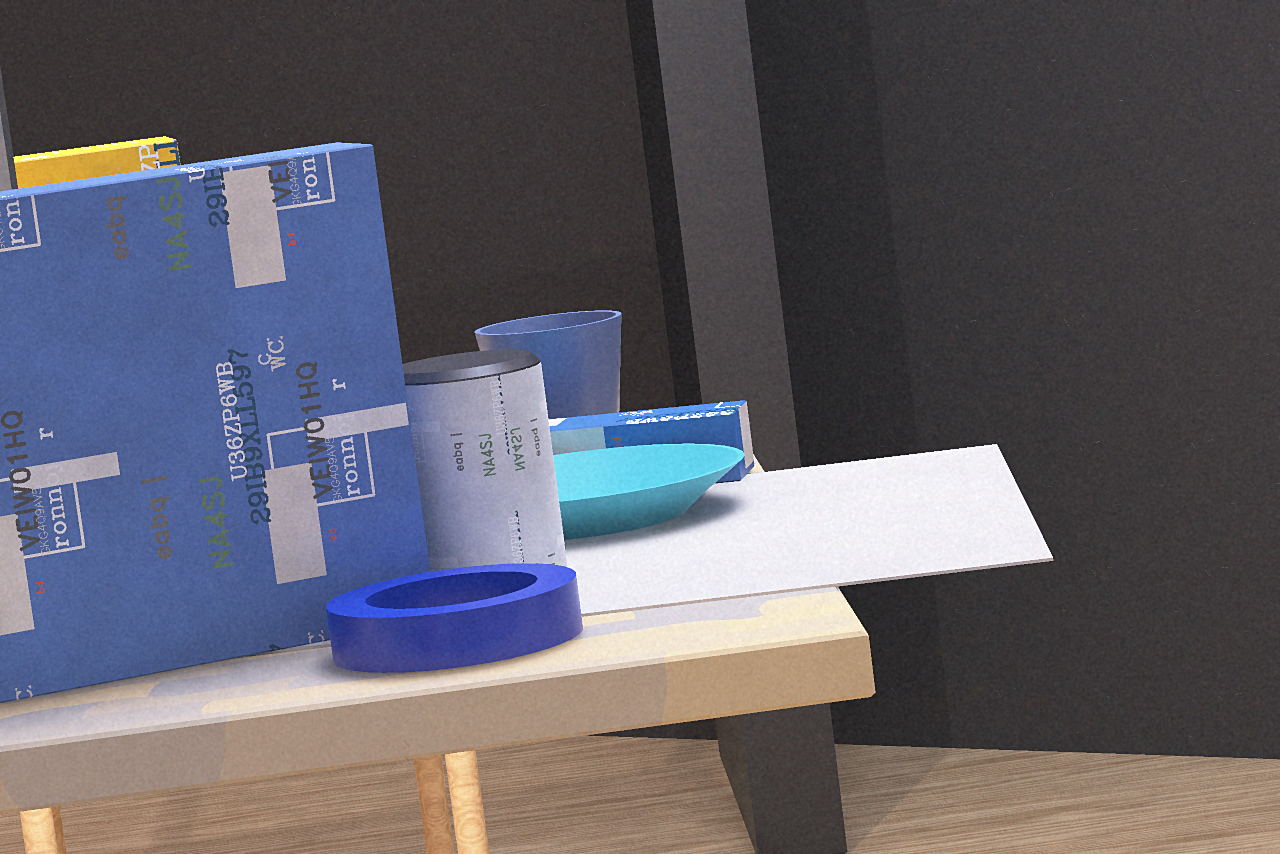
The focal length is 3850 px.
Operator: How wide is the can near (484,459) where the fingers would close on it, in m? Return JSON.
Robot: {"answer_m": 0.06}
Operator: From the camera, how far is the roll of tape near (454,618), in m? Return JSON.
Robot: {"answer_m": 1.63}
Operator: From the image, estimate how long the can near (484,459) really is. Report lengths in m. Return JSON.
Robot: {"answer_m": 0.10}
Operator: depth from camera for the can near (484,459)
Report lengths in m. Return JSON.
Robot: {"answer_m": 1.75}
